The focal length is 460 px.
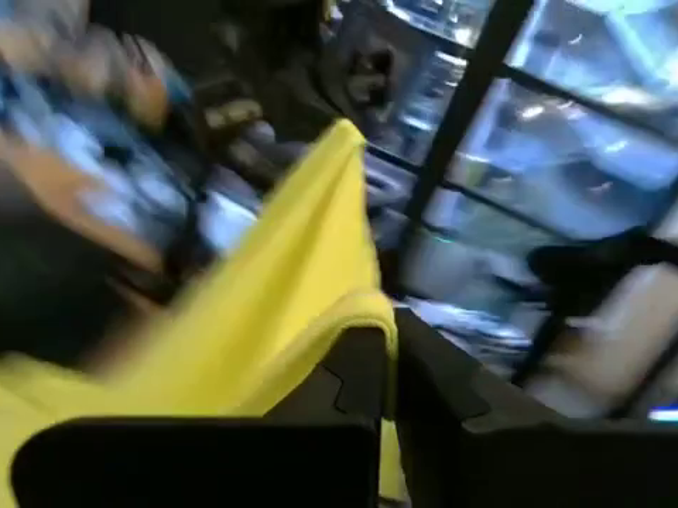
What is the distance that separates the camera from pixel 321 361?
78mm

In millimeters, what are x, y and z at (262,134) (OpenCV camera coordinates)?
(-61, -94, 362)

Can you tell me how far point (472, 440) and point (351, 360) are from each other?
3.0cm

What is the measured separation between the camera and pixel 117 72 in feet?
6.363

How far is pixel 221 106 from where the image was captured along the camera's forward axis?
0.343 metres

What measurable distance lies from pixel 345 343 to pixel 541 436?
0.052 metres

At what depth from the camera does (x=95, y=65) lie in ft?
6.408

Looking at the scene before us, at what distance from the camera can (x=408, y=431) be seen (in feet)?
0.244

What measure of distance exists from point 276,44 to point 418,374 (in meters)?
0.355

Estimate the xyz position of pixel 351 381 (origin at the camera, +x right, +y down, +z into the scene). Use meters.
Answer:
(0.002, 0.020, 0.070)

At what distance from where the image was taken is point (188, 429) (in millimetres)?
35

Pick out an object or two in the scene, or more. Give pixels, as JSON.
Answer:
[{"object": "yellow T-shirt", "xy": [352, 305]}]

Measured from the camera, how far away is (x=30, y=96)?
6.568ft

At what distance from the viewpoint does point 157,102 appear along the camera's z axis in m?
1.927
